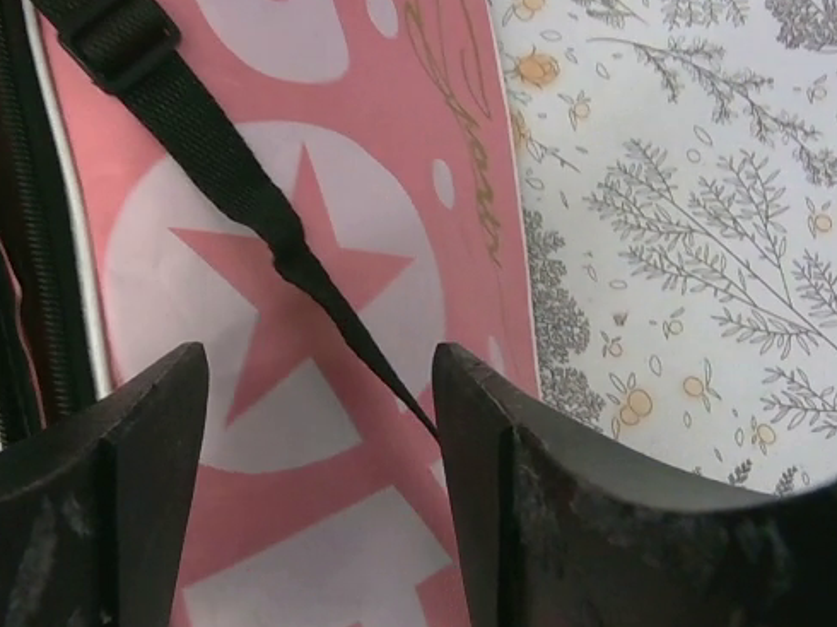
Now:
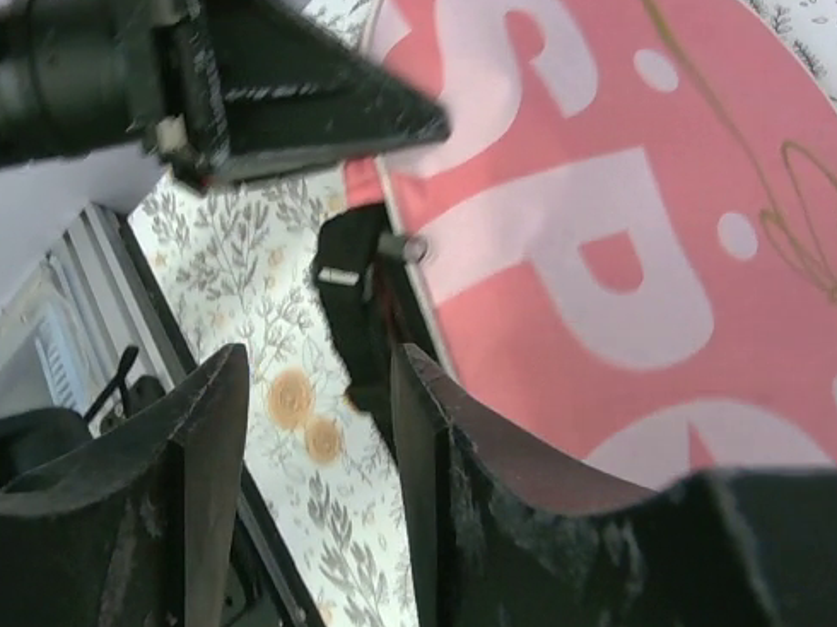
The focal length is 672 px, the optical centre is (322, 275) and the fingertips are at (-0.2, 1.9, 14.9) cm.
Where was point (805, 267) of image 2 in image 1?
[431, 69]
